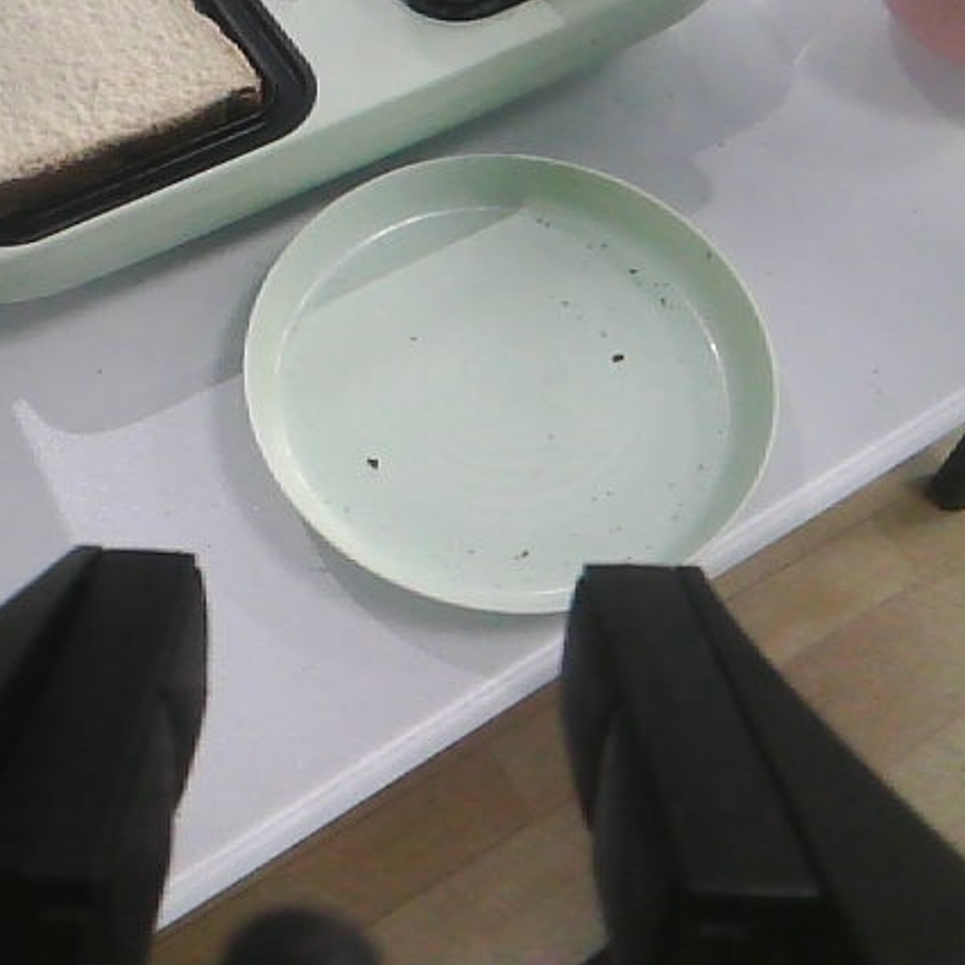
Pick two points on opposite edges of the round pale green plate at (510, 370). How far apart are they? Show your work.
Actual span ≈ 18.2 cm
Edges: (271, 469), (740, 290)
Apparent span = √((740 − 271)² + (469 − 290)²) = 502 px
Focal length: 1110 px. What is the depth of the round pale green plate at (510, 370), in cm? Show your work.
Depth = focal length × actual span ÷ apparent span = 1110 × 18.2 ÷ 502 = 40.2 cm
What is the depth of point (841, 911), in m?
0.068
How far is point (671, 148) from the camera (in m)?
0.465
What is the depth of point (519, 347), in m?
0.409
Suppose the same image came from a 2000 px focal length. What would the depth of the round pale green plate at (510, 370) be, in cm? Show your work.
Depth = focal length × actual span ÷ apparent span = 2000 × 18.2 ÷ 502 = 72.5 cm
